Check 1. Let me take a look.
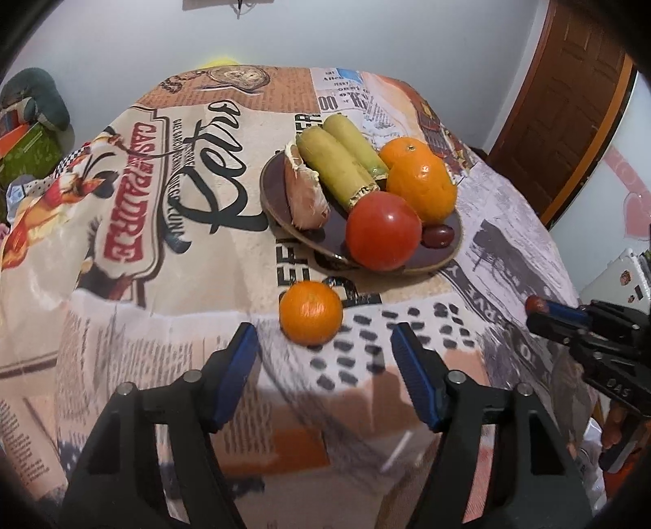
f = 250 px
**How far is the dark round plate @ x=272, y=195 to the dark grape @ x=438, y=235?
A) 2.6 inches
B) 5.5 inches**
B

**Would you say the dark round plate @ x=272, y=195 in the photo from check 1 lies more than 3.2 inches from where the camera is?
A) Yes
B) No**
A

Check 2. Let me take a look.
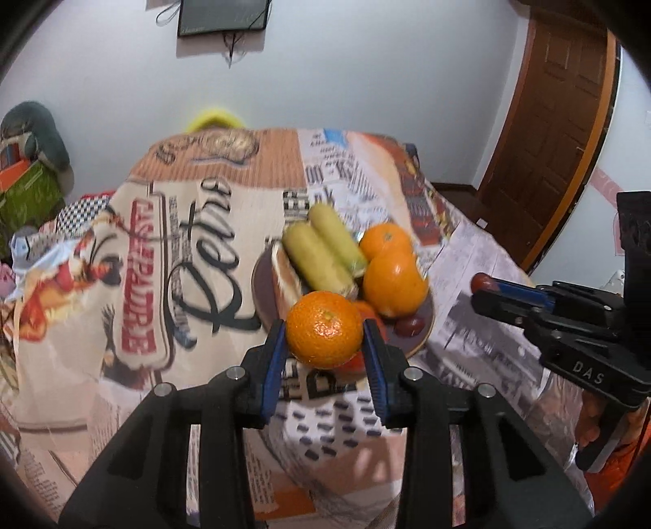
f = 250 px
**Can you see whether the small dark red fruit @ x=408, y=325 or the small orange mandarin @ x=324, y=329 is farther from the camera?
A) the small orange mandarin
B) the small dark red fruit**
B

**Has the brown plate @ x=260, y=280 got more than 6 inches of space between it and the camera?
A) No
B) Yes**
B

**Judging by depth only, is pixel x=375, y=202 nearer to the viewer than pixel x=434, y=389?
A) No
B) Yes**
A

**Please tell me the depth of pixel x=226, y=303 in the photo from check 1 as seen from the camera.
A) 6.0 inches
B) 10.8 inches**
A

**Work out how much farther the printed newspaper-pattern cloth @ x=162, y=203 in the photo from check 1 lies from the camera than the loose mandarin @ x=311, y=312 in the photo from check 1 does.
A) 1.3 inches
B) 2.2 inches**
B

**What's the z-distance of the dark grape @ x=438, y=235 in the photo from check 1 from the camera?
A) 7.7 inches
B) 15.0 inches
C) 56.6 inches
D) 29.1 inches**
A

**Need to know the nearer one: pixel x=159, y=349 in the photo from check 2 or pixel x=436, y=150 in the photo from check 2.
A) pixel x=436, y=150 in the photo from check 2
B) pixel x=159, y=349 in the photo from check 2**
B

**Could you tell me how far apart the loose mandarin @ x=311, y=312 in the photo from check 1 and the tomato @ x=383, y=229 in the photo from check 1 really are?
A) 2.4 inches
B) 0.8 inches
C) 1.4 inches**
A

